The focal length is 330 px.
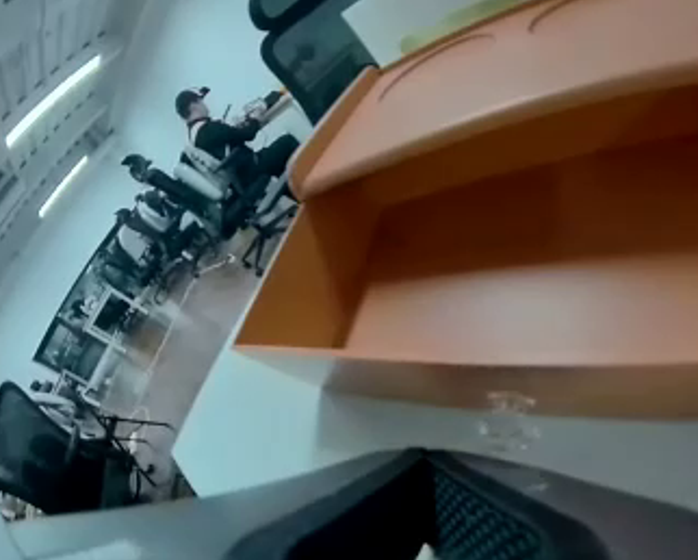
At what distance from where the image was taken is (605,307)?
9.0cm

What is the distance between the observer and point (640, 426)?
0.07 meters

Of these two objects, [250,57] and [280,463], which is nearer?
[280,463]

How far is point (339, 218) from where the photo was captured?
0.20 metres

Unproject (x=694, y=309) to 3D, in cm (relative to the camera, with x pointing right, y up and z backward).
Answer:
(10.7, -0.8, -6.7)

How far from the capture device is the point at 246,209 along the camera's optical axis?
239.0cm

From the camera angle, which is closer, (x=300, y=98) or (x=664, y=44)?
(x=664, y=44)

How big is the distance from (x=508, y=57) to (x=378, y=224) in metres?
0.12

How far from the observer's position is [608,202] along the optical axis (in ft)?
0.35

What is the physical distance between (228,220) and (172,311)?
81.16 inches

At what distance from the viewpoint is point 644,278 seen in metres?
0.08

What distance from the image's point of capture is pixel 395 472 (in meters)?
0.09

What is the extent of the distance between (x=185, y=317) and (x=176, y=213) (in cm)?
109.5

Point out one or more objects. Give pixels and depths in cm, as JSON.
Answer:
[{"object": "open tray", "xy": [610, 289], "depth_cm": 9.2}]

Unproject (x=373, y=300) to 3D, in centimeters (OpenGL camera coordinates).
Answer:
(1.3, -1.1, -18.2)

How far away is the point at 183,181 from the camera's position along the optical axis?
2223mm

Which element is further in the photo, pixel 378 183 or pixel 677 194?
pixel 378 183

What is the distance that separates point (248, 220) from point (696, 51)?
8.515 feet
